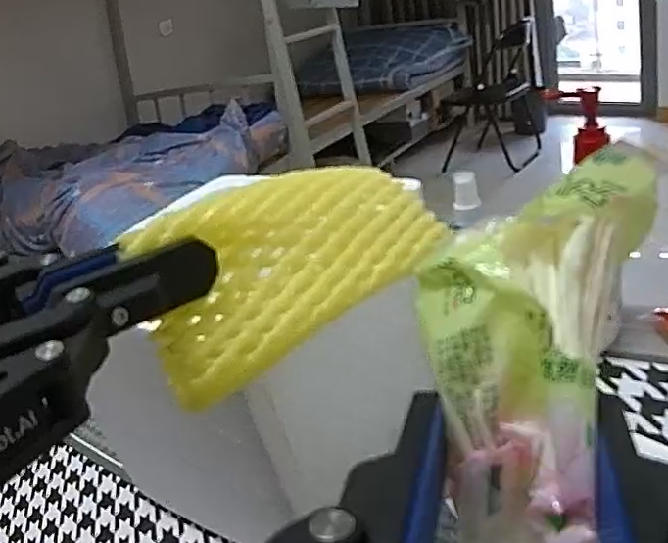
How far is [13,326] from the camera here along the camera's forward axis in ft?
0.446

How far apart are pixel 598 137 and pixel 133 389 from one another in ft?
1.056

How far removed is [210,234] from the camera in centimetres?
18.4

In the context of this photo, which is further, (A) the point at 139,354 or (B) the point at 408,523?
(A) the point at 139,354

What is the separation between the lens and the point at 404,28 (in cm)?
357.4

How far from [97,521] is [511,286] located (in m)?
0.380

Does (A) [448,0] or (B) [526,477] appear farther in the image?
(A) [448,0]

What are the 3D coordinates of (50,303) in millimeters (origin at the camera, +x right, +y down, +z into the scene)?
(-79, 9, 152)

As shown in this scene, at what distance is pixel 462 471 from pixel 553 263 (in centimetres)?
4.4

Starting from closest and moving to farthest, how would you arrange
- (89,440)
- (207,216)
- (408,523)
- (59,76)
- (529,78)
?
(408,523), (207,216), (89,440), (59,76), (529,78)

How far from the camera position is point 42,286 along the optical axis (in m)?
0.164

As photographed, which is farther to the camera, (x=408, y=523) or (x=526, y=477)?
(x=526, y=477)

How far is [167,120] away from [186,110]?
10.8 cm

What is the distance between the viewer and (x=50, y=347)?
0.407 feet

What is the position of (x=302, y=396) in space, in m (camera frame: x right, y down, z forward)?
(-0.016, 0.056, 0.270)

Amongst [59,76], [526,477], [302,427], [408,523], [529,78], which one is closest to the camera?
[408,523]

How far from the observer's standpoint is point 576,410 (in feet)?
0.318

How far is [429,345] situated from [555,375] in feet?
0.089

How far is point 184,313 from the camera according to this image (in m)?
0.181

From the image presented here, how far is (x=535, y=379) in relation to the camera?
0.103m

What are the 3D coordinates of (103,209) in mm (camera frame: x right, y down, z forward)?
(-619, -153, 1497)

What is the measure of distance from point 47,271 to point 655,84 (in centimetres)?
401.3

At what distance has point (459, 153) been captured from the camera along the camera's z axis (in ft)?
10.913
